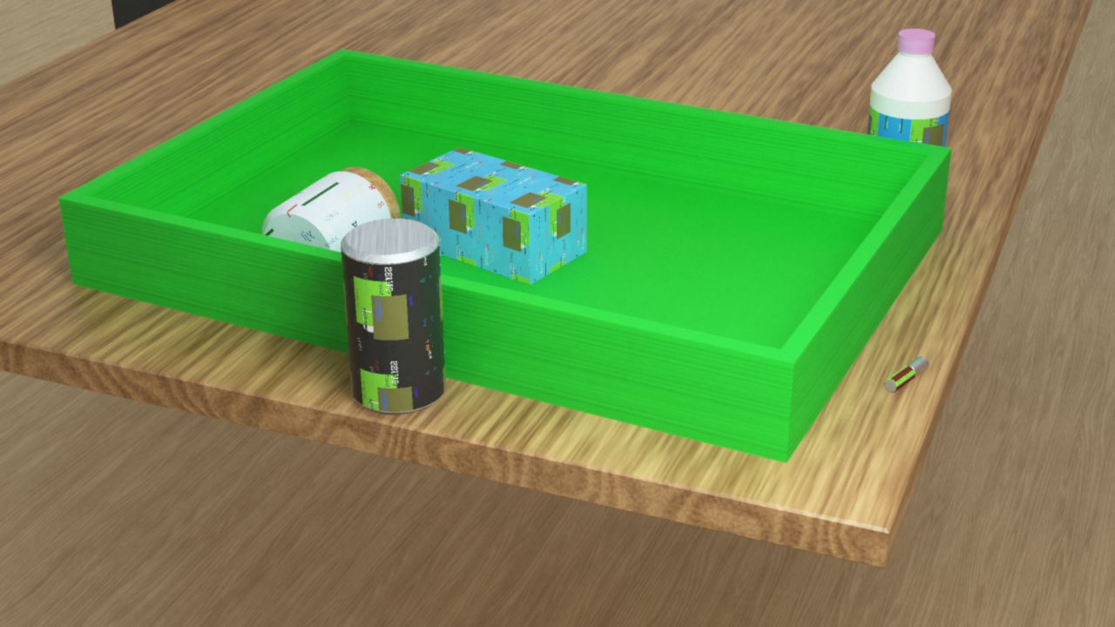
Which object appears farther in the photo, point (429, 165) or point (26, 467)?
point (26, 467)

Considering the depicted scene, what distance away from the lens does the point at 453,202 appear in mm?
1285

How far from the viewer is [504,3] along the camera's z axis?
6.381ft

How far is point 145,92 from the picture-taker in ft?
5.496

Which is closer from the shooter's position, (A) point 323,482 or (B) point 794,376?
(B) point 794,376

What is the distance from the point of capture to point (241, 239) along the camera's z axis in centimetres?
117.8

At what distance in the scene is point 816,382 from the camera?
3.523 ft

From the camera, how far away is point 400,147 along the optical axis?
1527 millimetres

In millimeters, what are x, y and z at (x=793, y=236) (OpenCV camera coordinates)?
(198, -65, 1346)

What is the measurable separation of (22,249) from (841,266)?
0.679 metres

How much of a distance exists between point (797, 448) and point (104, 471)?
54.07 inches

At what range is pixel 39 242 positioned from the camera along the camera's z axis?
135.1 cm

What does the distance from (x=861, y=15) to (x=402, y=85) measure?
2.097 feet

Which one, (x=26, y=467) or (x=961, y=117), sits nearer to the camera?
(x=961, y=117)

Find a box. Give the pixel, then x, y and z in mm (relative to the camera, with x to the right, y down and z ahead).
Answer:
(498, 213), at (-46, -78, 1258)

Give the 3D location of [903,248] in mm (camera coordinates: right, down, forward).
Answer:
(267, -50, 1237)

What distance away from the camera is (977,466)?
7.163 feet

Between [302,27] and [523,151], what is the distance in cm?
48.6

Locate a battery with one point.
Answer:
[906, 374]
